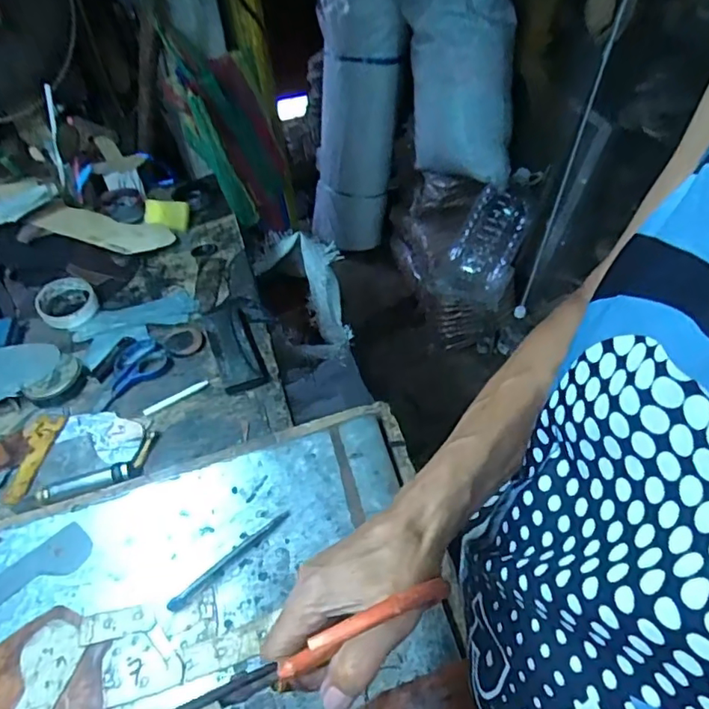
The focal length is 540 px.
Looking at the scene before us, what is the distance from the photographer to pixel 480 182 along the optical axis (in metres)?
1.809

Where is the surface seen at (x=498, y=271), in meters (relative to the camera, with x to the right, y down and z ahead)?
(0.463, -0.268, 1.752)

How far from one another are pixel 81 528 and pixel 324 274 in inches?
26.33

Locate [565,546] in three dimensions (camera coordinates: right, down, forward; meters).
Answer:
(0.114, 0.104, 0.295)

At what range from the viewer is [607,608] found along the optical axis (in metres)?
0.235

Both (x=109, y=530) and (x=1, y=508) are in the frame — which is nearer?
(x=109, y=530)

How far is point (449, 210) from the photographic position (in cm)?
187.2

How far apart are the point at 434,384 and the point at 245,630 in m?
1.550

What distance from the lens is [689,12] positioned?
1229mm

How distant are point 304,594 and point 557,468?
0.164m

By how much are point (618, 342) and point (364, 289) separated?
75.06 inches

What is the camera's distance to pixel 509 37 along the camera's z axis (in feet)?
5.585

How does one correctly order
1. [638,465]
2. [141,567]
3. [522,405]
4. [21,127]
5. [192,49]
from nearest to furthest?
[638,465]
[522,405]
[141,567]
[192,49]
[21,127]

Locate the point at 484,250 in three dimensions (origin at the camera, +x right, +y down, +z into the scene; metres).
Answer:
(0.409, -0.328, 1.714)

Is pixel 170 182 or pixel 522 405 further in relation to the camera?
pixel 170 182

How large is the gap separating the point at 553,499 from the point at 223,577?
32.3 centimetres

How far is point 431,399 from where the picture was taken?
6.447ft

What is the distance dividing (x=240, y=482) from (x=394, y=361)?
1413 mm

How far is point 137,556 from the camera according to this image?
20.87 inches

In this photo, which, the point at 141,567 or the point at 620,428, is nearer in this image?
the point at 620,428

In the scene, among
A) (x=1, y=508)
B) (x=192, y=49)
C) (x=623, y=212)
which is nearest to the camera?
(x=1, y=508)

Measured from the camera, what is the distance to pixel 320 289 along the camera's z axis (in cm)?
110.1

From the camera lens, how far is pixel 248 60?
3.427 ft
